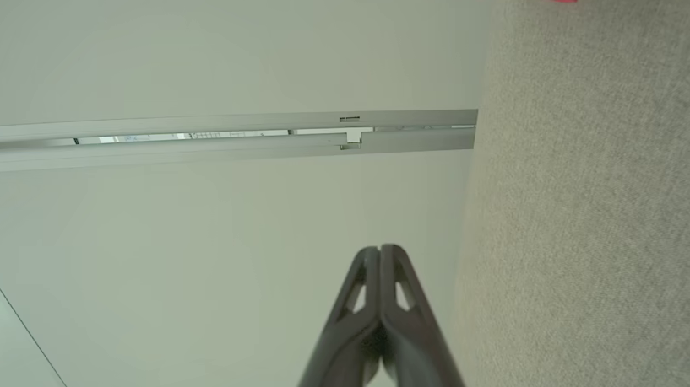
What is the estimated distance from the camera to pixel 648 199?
0.171m

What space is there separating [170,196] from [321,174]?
244 mm

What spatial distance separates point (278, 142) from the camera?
2.135 feet

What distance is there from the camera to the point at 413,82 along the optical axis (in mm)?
620

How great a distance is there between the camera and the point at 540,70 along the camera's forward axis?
10.74 inches

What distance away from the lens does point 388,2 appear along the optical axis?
22.63 inches

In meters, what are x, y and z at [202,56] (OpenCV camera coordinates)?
(-0.196, -0.189, 0.597)

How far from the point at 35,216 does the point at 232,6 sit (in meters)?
0.475

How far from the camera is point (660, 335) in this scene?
0.161 metres

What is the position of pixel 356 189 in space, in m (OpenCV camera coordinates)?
(0.020, -0.006, 0.689)

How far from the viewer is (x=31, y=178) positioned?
0.669 meters

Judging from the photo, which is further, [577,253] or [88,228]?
[88,228]

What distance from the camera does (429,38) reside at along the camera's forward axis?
0.595 metres

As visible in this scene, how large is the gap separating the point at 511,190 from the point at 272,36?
1.346 feet

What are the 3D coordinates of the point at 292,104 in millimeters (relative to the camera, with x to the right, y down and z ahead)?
(-76, -129, 625)

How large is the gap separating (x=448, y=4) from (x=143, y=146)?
1.592 feet

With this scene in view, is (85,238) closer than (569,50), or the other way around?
(569,50)

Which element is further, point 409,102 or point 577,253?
point 409,102

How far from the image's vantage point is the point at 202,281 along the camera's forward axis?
0.754 m

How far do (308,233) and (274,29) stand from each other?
0.323m

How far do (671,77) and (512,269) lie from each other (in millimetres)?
189
